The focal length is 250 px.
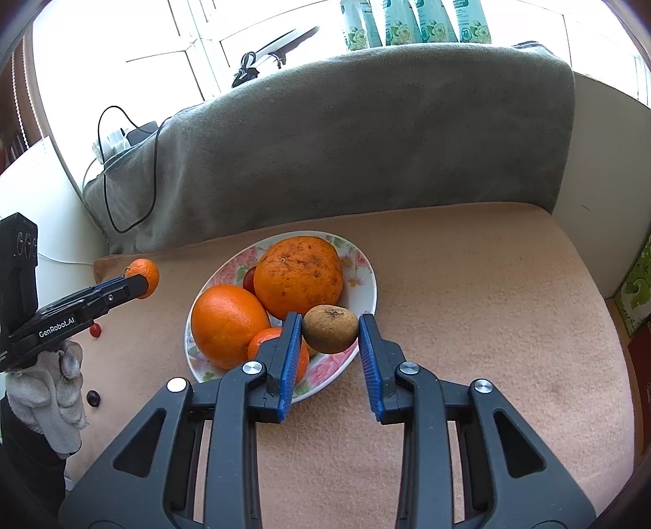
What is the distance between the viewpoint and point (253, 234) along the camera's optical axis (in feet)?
1.033

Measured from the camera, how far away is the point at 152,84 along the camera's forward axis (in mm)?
562

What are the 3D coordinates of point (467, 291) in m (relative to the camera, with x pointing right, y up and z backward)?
(0.117, -0.029, -0.184)

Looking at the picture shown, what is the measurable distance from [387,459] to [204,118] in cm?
33.5

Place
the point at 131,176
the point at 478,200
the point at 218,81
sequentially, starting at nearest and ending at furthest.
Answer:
the point at 478,200
the point at 131,176
the point at 218,81

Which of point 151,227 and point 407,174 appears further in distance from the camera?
point 151,227

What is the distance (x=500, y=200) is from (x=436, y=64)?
166 mm

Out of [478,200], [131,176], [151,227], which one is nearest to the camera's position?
[478,200]

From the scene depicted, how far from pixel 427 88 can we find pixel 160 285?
0.421 meters

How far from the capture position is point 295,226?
30.1 centimetres

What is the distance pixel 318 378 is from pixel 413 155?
0.694ft

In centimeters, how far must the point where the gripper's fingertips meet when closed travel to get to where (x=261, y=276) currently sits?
8.2

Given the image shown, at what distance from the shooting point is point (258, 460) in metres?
0.128

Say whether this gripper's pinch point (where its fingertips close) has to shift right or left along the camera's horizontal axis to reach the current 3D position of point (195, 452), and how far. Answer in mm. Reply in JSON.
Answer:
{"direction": "left", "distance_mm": 41}

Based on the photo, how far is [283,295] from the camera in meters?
0.177

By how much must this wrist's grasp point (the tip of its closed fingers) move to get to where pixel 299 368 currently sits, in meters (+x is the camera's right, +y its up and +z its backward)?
(-0.018, -0.032, -0.013)

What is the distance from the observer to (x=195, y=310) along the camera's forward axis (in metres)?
0.171

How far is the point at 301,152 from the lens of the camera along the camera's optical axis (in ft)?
0.767

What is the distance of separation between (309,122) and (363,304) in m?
0.168

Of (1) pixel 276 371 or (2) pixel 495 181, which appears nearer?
(1) pixel 276 371

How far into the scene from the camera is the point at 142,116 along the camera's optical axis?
0.582 metres

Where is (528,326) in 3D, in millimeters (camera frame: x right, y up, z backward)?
(156, -54, -143)

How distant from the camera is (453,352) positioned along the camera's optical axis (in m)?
0.155

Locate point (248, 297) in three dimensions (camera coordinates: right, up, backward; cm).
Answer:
(-5.8, -3.0, -18.0)

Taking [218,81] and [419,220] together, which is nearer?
[419,220]

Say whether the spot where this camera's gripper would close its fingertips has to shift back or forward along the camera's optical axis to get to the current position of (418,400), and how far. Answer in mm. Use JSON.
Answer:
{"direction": "back", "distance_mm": 69}

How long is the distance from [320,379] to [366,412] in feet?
0.133
